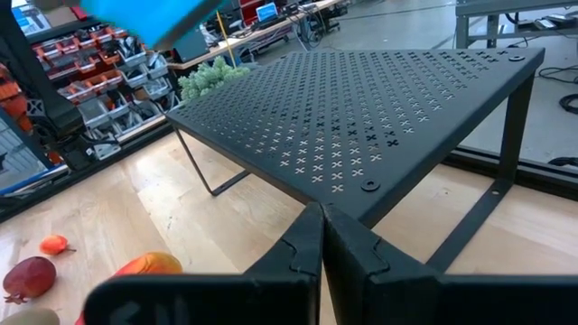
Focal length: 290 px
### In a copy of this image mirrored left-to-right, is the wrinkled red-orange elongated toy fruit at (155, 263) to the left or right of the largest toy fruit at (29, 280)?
left

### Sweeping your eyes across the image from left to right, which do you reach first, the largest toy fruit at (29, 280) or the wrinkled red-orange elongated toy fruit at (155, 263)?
the largest toy fruit

